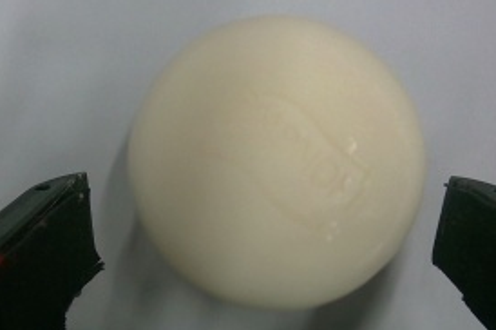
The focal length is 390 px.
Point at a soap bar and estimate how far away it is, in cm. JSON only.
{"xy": [277, 158], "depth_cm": 8.0}
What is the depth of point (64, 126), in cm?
12.0
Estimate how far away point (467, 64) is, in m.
0.12
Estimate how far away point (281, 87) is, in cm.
8.1
